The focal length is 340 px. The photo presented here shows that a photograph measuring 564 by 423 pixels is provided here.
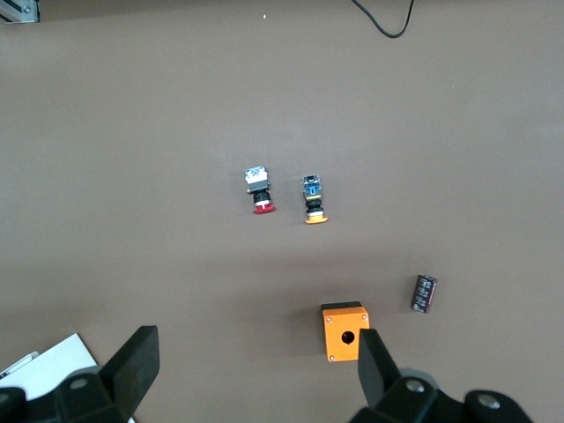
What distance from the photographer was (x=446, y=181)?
0.60 metres

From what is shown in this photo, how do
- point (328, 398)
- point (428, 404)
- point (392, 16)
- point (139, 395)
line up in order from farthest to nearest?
point (328, 398) → point (392, 16) → point (139, 395) → point (428, 404)

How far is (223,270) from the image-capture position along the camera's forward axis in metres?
0.62

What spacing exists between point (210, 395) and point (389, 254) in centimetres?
42.3

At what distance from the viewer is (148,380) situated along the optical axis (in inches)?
5.41

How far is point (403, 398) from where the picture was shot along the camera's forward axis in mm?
99

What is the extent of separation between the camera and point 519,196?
60.4cm

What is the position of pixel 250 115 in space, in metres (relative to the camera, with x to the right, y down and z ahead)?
(-0.059, -0.171, 0.602)

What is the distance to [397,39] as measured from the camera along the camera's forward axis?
590mm

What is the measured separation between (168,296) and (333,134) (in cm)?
41.8

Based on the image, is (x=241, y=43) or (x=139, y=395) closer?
(x=139, y=395)

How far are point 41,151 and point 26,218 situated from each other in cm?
12.6

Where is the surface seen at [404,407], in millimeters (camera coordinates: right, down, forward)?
(34, 55, 95)

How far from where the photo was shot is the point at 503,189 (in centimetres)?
60.3

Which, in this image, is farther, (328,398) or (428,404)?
(328,398)

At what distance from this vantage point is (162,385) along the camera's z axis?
633mm

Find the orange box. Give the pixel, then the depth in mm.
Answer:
[344,330], 559 mm
